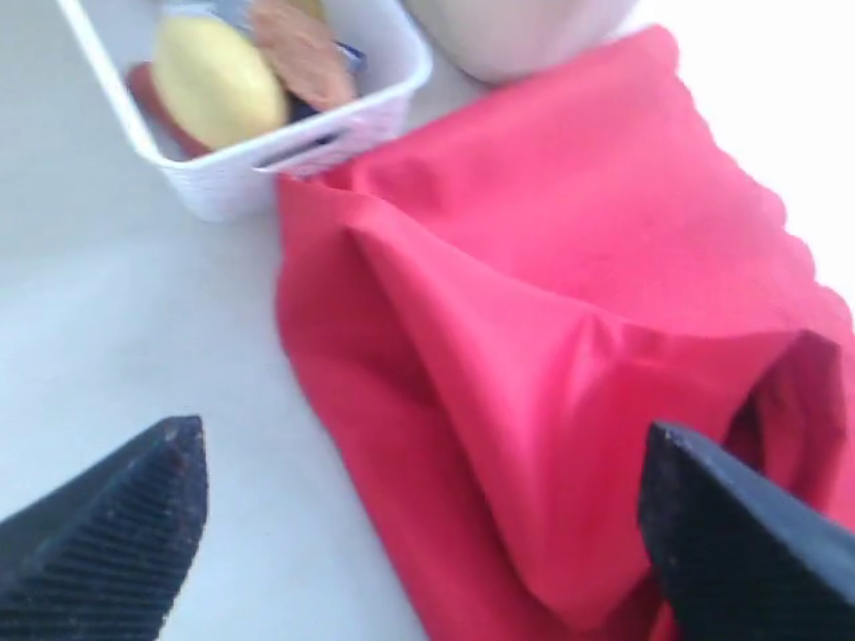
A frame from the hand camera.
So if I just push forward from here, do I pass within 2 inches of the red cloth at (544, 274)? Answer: no
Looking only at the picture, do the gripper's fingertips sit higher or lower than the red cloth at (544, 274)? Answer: lower
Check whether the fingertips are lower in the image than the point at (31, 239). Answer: yes
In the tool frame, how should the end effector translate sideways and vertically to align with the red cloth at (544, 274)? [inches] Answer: 3 inches right / 2 inches down
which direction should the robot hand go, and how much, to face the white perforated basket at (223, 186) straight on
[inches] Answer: 4 inches left / 0 inches up
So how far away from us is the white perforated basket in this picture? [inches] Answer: 13 inches
